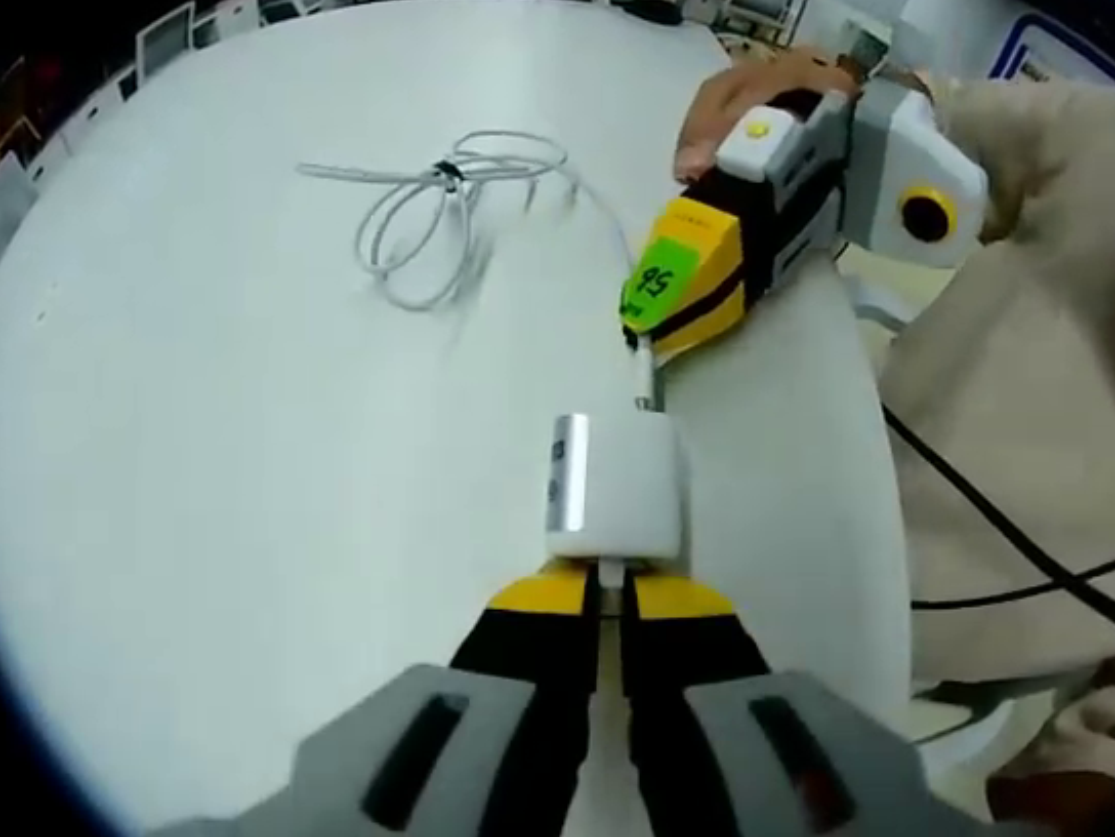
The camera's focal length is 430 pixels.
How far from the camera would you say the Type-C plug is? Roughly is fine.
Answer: Approx. 138 millimetres.
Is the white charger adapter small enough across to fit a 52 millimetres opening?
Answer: Yep.
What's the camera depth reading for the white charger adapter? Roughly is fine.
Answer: Approx. 105 millimetres.
